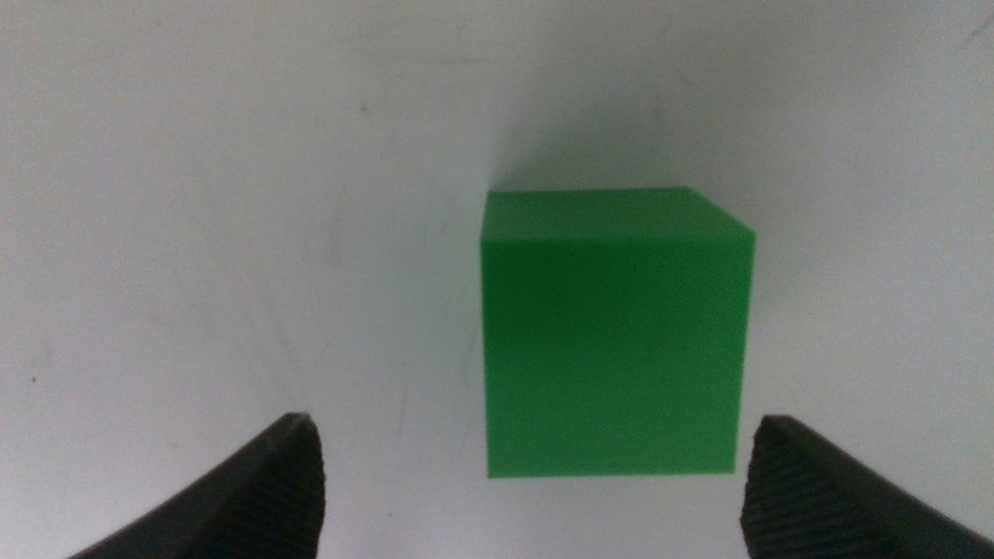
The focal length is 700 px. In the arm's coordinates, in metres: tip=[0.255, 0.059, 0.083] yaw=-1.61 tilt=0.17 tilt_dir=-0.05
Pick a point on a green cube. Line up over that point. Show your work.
Green cube: at (612, 333)
Spot straight below the gripper: (525, 429)
Gap right in the picture ≈ 0.016 m
Gap up in the picture ≈ 0.021 m
Picture right, in the arm's axes = (cos(yaw), sin(yaw)) = (cos(-1.61), sin(-1.61)) = (-0.039, -0.999)
Picture up, in the arm's axes = (-sin(yaw), cos(yaw)) = (0.999, -0.039)
Move = gap right · picture right + gap up · picture up = 0.016 · (-0.039, -0.999) + 0.021 · (0.999, -0.039) = (0.020, -0.017) m
Goal = tip + move = (0.255, 0.059) + (0.020, -0.017) = (0.275, 0.042) m
Length of the move = √(0.020² + (-0.017)²) = 0.026 m
Already lined up (within 0.02 m)? 0.026 ≥ 0.02, so no
